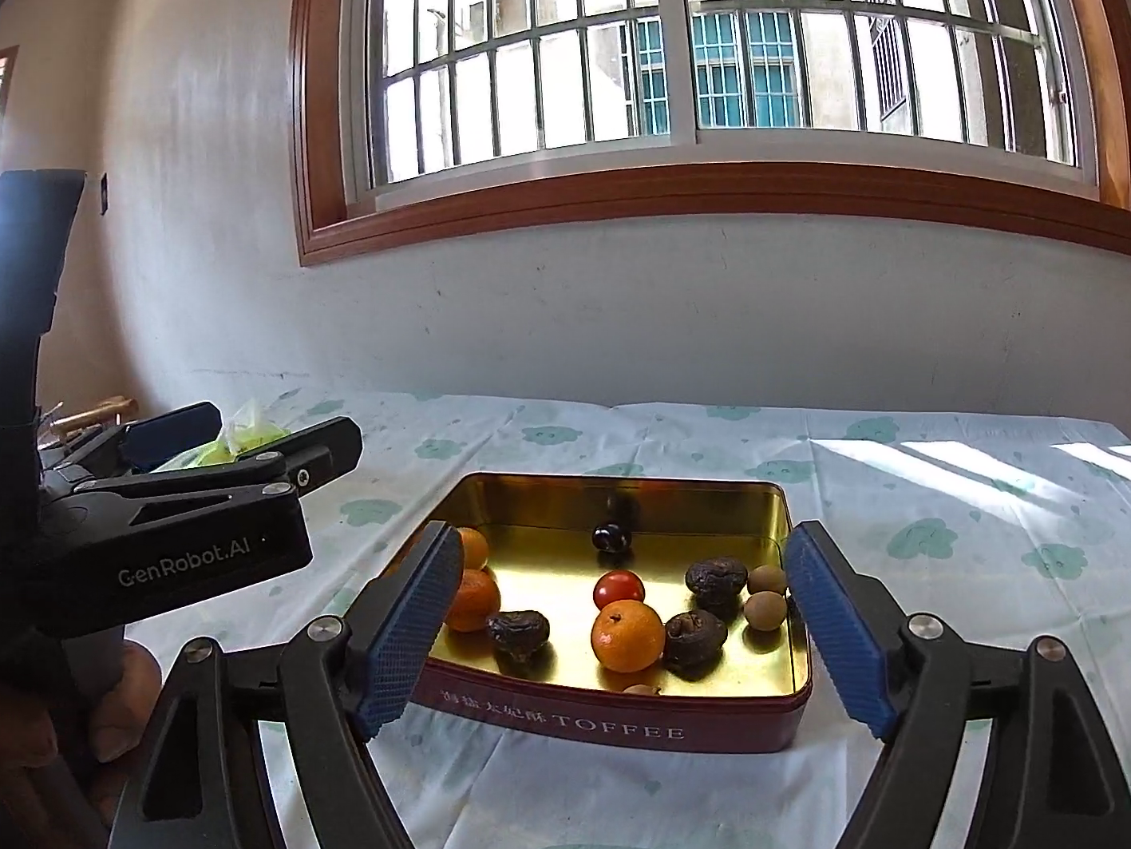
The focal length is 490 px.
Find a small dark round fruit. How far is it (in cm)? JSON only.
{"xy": [611, 538], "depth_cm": 33.2}
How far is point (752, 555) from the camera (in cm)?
32.5
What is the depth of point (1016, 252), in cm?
48.3
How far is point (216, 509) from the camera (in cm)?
8.2
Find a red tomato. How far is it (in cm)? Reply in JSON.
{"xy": [619, 590], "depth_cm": 27.5}
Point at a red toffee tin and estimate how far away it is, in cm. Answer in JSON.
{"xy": [619, 724], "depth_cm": 18.6}
